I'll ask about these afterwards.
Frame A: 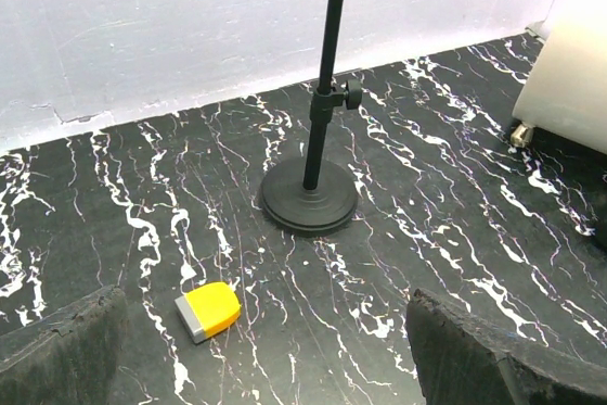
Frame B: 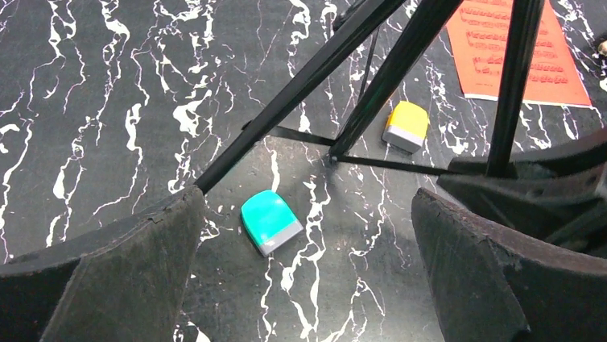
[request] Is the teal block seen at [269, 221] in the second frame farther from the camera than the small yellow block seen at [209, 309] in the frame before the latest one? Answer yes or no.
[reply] No.
